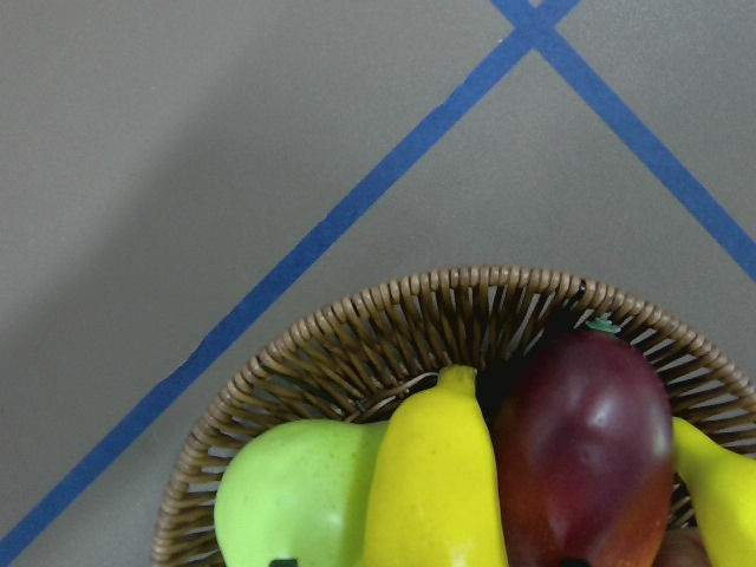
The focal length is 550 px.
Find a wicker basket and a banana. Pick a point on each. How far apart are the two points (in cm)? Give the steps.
Wicker basket: pixel (343, 363), depth: about 20.1 cm
Banana: pixel (434, 516), depth: about 13.1 cm
Gap across the image: about 3.7 cm
Depth gap = 20.1 - 13.1 = 7.0 cm
Straight-line distance = sqrt(gap across the image^2 + depth gap^2) = sqrt(3.7^2 + 7.0^2) = 7.9 cm
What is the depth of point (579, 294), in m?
0.174
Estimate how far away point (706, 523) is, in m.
0.153
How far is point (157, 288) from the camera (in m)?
0.226
